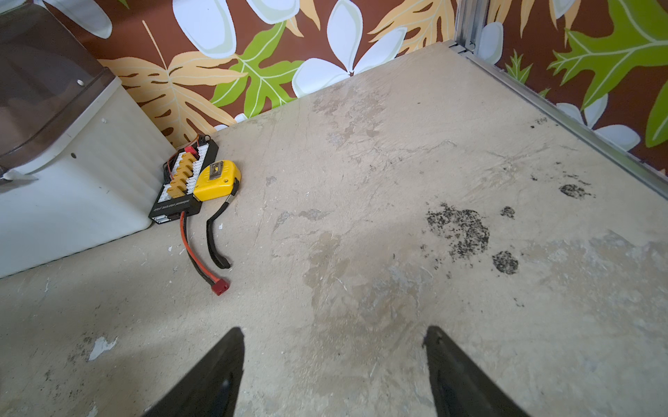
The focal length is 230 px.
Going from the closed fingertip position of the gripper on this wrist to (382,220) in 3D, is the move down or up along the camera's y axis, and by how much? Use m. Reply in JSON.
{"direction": "up", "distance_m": 0.037}

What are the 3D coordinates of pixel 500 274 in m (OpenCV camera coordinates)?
(0.137, 0.052, 0.193)

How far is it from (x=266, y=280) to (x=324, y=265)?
2.47 inches

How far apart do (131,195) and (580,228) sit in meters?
0.487

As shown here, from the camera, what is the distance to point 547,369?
0.155m

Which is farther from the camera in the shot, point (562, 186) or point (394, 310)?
point (562, 186)

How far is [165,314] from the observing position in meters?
0.252

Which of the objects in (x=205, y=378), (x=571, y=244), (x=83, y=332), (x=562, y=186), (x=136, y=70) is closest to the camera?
(x=205, y=378)

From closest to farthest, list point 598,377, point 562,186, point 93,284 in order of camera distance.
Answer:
point 598,377 < point 562,186 < point 93,284

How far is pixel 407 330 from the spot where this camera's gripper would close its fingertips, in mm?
119

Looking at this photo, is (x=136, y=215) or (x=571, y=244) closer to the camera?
(x=571, y=244)

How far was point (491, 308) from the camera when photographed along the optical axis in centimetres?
18.1

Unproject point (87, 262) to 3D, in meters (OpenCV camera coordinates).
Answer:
(-0.349, 0.074, 0.332)

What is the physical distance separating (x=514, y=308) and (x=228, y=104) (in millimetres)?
512

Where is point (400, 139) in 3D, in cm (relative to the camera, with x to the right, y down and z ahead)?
(8.9, -8.3, 30.8)

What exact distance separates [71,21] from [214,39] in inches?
7.26

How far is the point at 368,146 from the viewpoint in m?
0.317

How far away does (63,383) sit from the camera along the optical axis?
0.781ft

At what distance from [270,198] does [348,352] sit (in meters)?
0.194

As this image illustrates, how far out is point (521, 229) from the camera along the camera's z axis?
208 millimetres

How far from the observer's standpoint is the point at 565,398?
14.6cm

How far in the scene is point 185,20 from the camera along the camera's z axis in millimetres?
357

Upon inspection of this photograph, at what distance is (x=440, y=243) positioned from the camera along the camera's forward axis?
0.219 meters

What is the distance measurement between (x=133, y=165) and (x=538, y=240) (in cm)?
47.1

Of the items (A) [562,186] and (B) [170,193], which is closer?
(A) [562,186]

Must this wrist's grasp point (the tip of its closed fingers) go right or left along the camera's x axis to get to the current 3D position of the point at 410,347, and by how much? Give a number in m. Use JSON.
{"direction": "right", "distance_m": 0.061}

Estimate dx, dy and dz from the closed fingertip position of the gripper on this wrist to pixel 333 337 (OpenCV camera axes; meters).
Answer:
(0.001, 0.053, 0.104)
